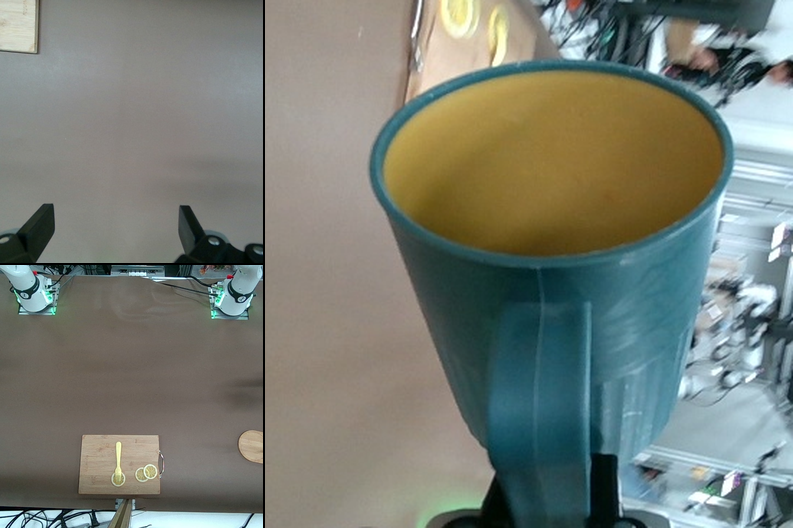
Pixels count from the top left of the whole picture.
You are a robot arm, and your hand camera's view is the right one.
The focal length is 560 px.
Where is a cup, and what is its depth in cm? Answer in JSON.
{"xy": [558, 261], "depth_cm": 9.9}
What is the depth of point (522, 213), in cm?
16.6
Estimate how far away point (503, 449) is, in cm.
9.7
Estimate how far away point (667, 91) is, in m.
0.140
